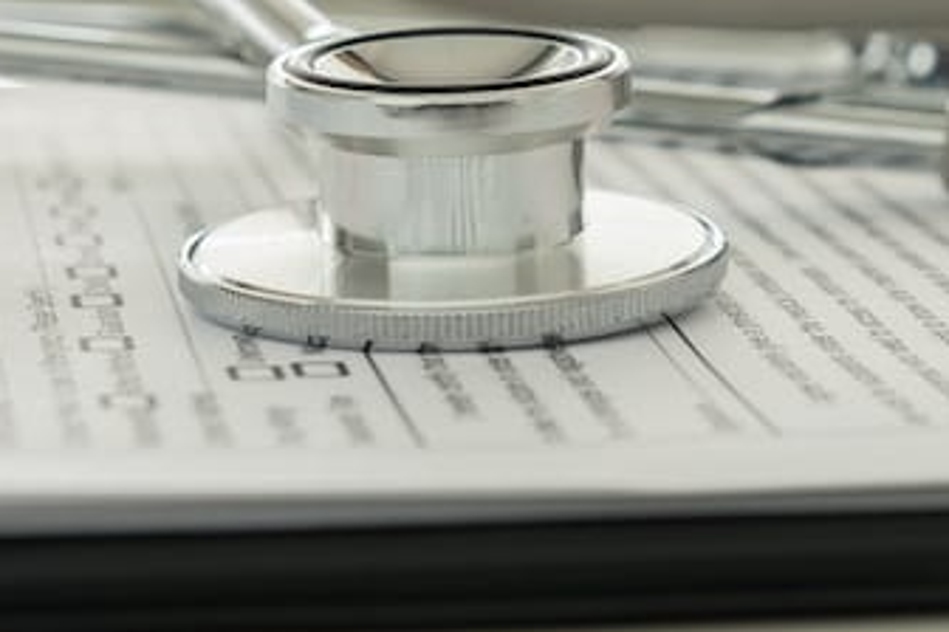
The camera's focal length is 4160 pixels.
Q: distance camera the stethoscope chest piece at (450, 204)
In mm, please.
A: 358 mm
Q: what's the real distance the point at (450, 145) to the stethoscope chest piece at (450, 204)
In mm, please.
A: 6 mm
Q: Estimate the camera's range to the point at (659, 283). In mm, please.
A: 358 mm
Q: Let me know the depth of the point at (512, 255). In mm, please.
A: 360 mm
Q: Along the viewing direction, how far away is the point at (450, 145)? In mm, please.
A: 355 mm
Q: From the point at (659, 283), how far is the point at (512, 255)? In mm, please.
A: 13 mm
